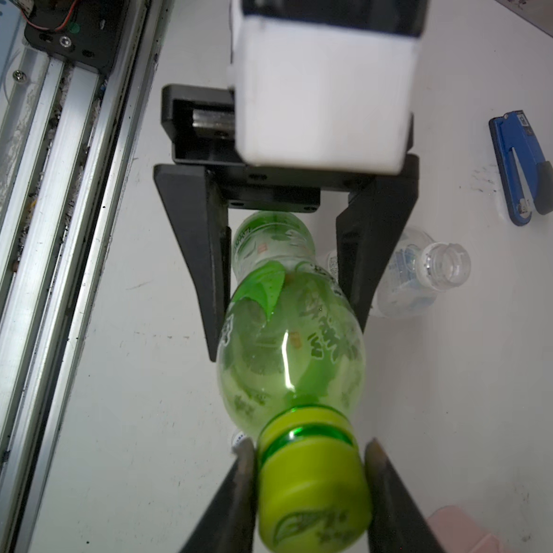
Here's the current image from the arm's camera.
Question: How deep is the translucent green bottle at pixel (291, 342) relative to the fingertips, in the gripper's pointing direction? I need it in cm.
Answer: 1.9 cm

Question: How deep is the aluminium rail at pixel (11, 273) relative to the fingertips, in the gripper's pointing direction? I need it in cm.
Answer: 19.8 cm

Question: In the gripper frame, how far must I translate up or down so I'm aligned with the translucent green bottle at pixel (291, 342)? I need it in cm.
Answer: 2.7 cm up

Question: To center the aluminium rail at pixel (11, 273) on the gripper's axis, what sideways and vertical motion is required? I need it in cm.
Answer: 27.4 cm to the left / 3.7 cm down

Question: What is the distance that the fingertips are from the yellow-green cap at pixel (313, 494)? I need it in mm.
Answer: 25 mm

